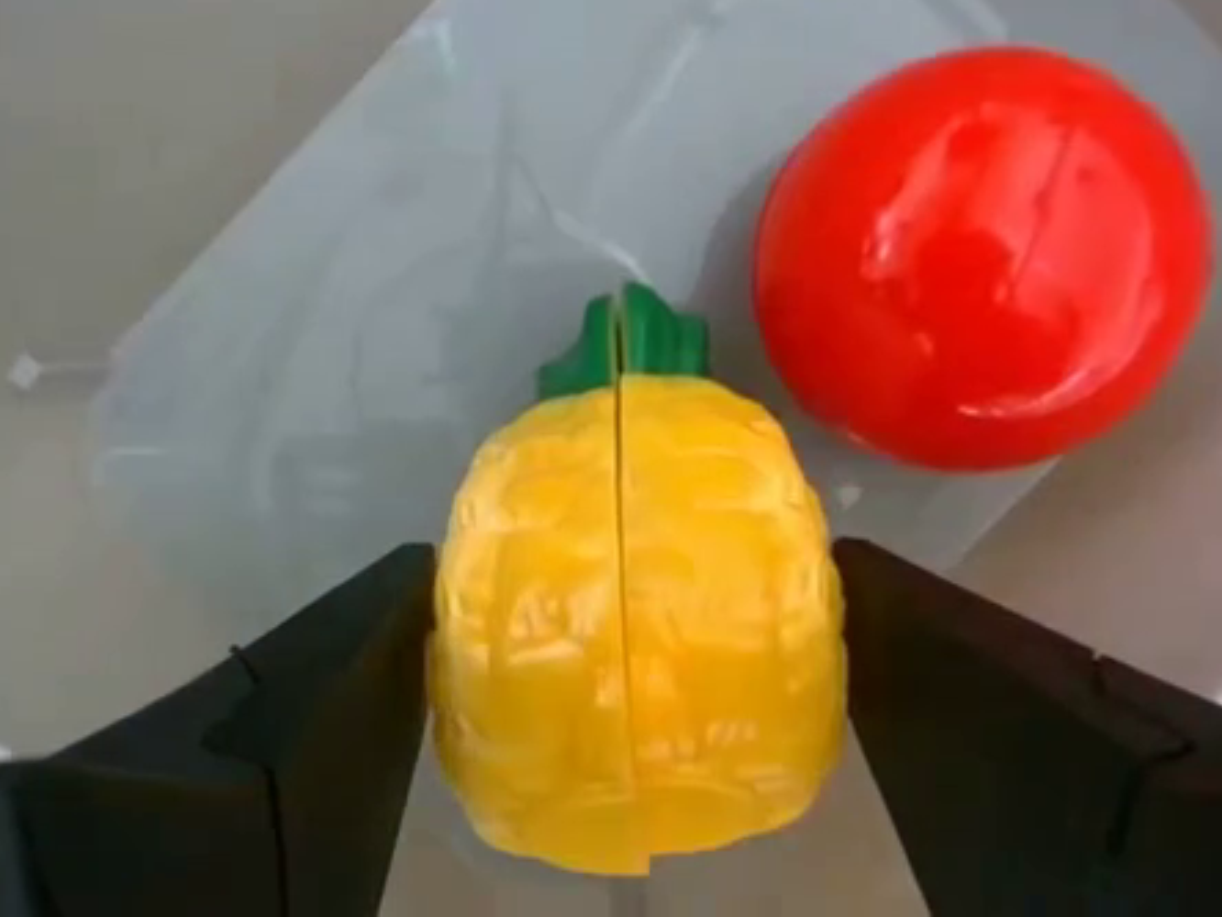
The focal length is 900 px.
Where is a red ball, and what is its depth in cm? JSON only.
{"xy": [981, 251], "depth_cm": 10.0}
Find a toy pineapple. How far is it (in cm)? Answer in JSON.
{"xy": [628, 615], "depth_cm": 8.6}
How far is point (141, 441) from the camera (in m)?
0.143
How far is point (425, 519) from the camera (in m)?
0.139
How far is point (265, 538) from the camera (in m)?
0.144
